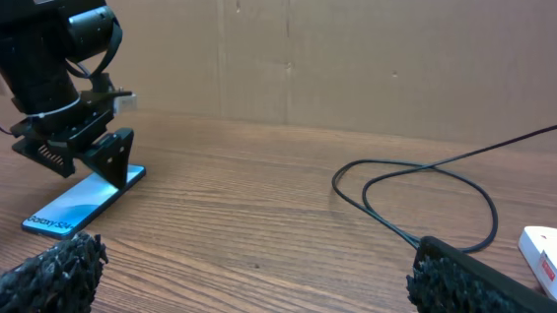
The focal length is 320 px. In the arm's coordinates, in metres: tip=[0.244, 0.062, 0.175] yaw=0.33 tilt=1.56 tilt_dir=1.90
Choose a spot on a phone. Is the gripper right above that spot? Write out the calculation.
Phone: pixel (68, 214)
Spot straight below the gripper: below the picture
Error right in the picture ~ -0.247 m
Error up in the picture ~ 0.242 m
Picture right, in the arm's axes = (cos(yaw), sin(yaw)) = (cos(0.33), sin(0.33)) = (0.946, 0.324)
Picture up, in the arm's axes = (-sin(yaw), cos(yaw)) = (-0.324, 0.946)
Move = error right * picture right + error up * picture up = -0.247 * (0.946, 0.324) + 0.242 * (-0.324, 0.946) = (-0.312, 0.149) m
Target = tip + move = (0.244, 0.062) + (-0.312, 0.149) = (-0.068, 0.211) m
Length of the move = sqrt((-0.312)**2 + 0.149**2) = 0.346 m
Lined up (within 0.02 m)? 0.346 >= 0.02, so no
